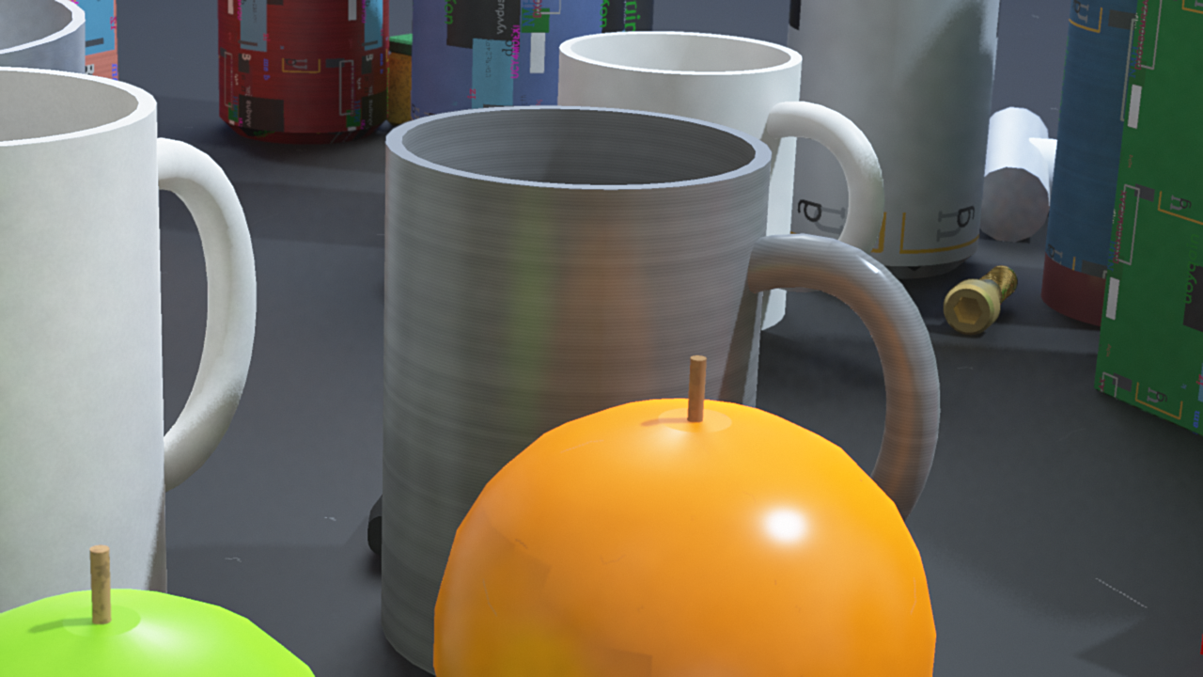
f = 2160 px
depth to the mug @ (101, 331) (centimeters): 37.4
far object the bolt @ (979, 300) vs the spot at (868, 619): bolt @ (979, 300)
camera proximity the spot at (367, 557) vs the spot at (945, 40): spot at (367, 557)
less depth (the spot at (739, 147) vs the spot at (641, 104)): spot at (739, 147)
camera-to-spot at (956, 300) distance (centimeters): 64.1
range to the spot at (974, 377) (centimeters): 60.4
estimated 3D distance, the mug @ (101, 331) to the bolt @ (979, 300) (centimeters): 33.0
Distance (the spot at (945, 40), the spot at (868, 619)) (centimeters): 38.4
